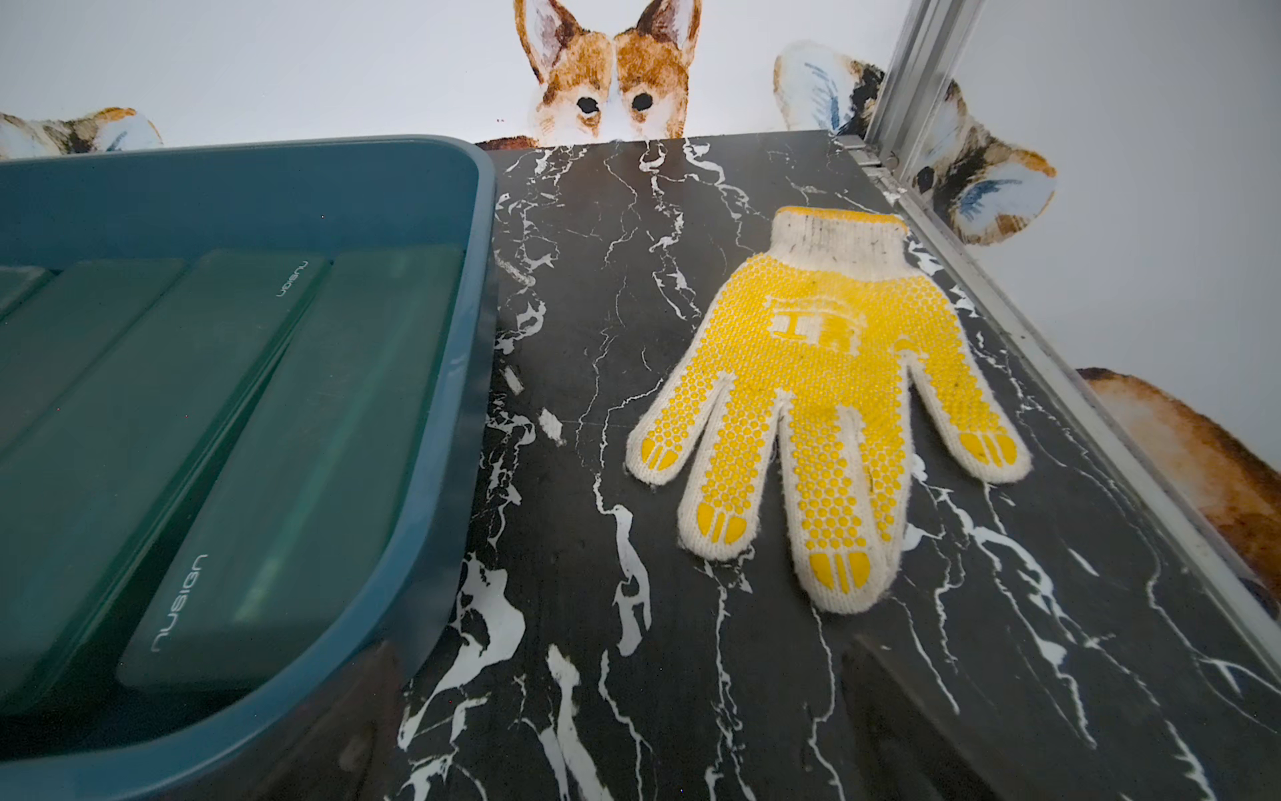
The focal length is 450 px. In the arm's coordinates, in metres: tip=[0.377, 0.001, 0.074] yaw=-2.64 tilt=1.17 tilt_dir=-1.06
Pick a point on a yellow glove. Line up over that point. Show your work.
Yellow glove: pixel (824, 388)
Where the gripper would land: (628, 711)
Offset right in the image ~ 0.090 m
Offset up in the image ~ 0.117 m
Image right, in the arm's axes = (cos(yaw), sin(yaw)) = (cos(-2.64), sin(-2.64)) = (-0.877, -0.481)
Image up, in the arm's axes = (-sin(yaw), cos(yaw)) = (0.481, -0.877)
Move = offset right * image right + offset up * image up = 0.090 * (-0.877, -0.481) + 0.117 * (0.481, -0.877) = (-0.023, -0.146) m
Target = tip + move = (0.377, 0.001) + (-0.023, -0.146) = (0.354, -0.145) m
Length of the move = sqrt((-0.023)**2 + (-0.146)**2) = 0.148 m
Lined up before the move (within 0.02 m)? 0.148 >= 0.02, so no
